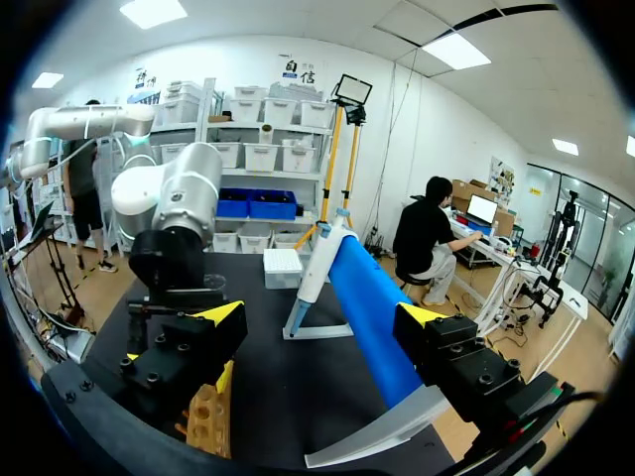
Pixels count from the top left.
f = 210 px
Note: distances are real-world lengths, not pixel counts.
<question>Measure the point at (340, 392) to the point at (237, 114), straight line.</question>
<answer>About 1.98 meters.</answer>
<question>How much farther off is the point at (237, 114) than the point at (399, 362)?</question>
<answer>About 1.41 meters.</answer>
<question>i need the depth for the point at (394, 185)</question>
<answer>About 2.59 meters.</answer>
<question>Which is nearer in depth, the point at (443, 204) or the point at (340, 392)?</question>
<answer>The point at (340, 392).</answer>
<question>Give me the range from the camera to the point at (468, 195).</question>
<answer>About 2.53 meters.</answer>
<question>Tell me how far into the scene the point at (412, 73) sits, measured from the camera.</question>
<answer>About 2.06 meters.</answer>
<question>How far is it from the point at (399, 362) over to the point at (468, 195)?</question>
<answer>About 3.28 meters.</answer>
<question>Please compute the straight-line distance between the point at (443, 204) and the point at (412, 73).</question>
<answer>About 2.09 meters.</answer>
